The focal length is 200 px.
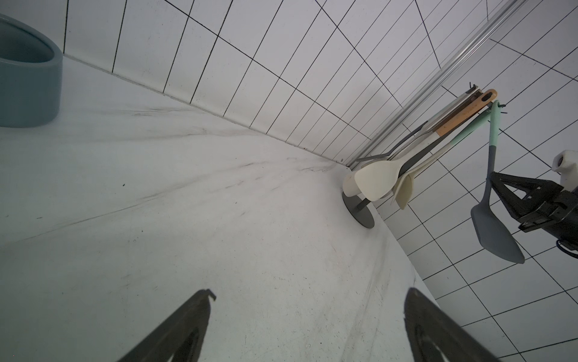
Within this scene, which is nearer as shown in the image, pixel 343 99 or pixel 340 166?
pixel 343 99

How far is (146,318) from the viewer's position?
181mm

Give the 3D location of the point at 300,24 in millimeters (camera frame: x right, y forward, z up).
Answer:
(3, 433, 315)

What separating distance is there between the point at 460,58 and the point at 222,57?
0.762 metres

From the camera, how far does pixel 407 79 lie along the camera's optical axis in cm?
69.3

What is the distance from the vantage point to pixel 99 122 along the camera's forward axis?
0.266 meters

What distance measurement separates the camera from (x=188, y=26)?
0.359 meters

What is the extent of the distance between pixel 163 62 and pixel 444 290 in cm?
93.8

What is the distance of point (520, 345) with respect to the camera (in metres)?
0.525

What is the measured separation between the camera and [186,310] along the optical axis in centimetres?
7.8

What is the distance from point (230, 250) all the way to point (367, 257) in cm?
36.1

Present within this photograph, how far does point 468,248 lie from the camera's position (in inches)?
24.57

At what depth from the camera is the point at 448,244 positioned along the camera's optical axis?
2.164 feet

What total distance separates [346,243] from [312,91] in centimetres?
39.1

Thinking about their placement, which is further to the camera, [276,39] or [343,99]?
[343,99]

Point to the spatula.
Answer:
[497, 231]

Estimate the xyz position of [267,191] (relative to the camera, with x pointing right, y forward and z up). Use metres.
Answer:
(-0.063, 0.409, -0.018)

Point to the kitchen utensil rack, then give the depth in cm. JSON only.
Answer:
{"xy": [360, 213], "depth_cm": 62.7}

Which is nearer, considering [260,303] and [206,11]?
[260,303]
